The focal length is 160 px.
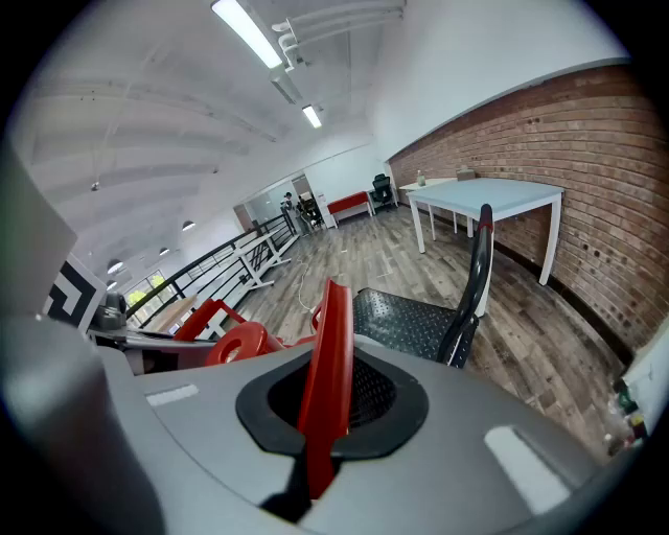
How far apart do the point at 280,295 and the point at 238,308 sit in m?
0.791

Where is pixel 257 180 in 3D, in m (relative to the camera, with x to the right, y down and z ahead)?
(-2.741, -2.864, 4.732)

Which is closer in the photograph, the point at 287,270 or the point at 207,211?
the point at 287,270

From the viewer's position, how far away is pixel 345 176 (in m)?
4.483

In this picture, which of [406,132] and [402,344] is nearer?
[402,344]

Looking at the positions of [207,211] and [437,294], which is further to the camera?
[207,211]

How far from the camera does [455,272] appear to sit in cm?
127.2

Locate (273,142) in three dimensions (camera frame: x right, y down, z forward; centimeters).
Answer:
(-207.1, -391.8, 417.1)

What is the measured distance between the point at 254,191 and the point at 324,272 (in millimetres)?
4608

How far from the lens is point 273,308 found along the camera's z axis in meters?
1.875

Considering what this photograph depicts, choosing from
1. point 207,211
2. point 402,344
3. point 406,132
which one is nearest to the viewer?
point 402,344

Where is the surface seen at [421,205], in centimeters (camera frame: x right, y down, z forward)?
(182.5, -124.8, 304.8)

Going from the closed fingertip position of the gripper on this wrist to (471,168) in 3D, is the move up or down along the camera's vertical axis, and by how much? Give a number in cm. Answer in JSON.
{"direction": "up", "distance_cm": 105.7}

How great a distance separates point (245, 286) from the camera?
8.623 ft

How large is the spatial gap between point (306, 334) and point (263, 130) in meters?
5.119

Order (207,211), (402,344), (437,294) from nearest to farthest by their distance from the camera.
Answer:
(402,344), (437,294), (207,211)

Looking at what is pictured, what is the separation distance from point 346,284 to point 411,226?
5.758ft

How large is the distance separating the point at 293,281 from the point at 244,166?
194.01 inches

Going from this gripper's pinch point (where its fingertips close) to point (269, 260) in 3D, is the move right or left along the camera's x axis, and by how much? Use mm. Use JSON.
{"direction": "left", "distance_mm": 1526}

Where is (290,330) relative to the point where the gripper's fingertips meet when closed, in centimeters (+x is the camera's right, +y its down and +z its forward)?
(-44.7, 60.0, 130.9)

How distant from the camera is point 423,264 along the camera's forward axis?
1566mm

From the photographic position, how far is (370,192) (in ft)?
14.296

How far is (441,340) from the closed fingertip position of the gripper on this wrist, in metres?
0.871

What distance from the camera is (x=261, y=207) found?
5.493 meters

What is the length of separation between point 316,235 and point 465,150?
4.014 meters

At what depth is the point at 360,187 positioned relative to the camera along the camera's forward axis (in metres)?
4.570

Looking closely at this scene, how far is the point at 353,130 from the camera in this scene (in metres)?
3.887
